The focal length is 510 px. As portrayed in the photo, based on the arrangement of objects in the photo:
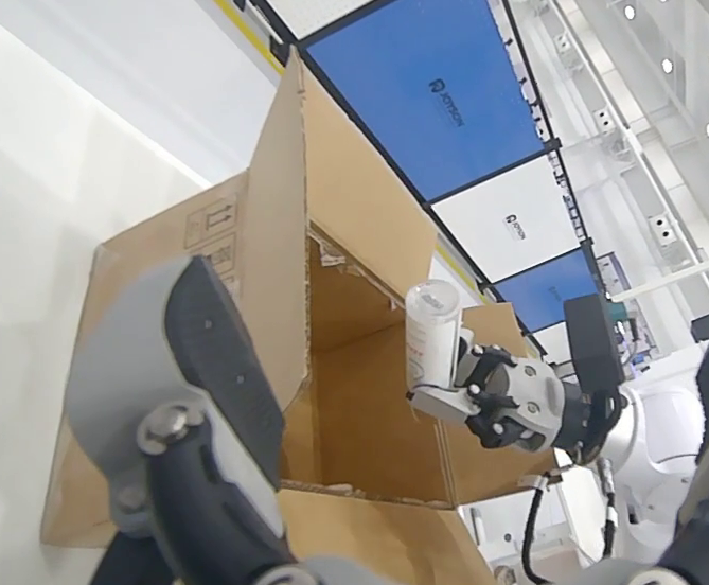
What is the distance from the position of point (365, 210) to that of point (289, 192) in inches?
10.02

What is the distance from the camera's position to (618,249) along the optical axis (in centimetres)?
615.2

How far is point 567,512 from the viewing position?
5.508 feet

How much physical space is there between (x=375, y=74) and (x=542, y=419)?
2.675 m

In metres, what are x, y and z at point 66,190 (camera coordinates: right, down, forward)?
(-0.240, -0.087, 0.476)

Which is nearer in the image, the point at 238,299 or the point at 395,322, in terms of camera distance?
the point at 238,299

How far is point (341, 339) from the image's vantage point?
659 mm

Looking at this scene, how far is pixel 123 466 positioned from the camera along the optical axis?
9.0cm

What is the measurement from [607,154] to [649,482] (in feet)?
23.238

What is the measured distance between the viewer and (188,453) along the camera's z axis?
0.273 ft

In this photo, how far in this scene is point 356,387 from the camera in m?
0.635

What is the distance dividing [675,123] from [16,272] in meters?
8.025

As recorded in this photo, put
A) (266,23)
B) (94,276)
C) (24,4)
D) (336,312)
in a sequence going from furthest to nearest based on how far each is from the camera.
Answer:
1. (266,23)
2. (24,4)
3. (336,312)
4. (94,276)

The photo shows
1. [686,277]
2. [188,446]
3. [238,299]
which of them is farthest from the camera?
[686,277]

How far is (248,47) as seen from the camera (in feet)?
7.625

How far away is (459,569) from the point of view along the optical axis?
0.413 m

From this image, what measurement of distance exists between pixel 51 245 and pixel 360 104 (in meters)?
2.667

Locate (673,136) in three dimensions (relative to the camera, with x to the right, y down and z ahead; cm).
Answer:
(447.8, -224.1, 636.2)

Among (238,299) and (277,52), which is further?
(277,52)

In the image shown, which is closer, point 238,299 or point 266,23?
point 238,299

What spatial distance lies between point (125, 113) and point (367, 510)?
4.893ft

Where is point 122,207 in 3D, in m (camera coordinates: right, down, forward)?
(-0.213, -0.080, 0.521)

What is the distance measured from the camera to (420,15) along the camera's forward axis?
8.016 feet
